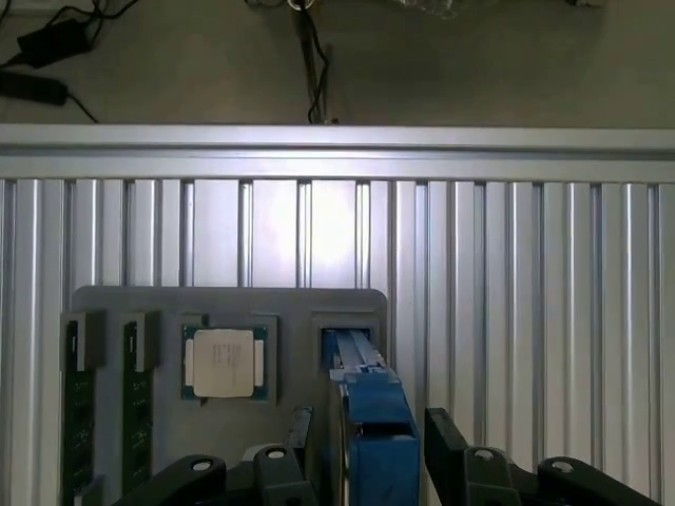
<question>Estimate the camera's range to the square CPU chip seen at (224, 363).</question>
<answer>Looks like 25.4 cm.</answer>
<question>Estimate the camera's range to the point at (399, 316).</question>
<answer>Looks like 27.7 cm.</answer>
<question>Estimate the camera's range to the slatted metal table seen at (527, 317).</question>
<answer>Looks like 27.9 cm.</answer>
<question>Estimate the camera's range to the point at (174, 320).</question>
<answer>Looks like 26.6 cm.</answer>
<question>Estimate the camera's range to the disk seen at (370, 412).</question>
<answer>Looks like 12.3 cm.</answer>
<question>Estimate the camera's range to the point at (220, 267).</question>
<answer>Looks like 27.8 cm.</answer>
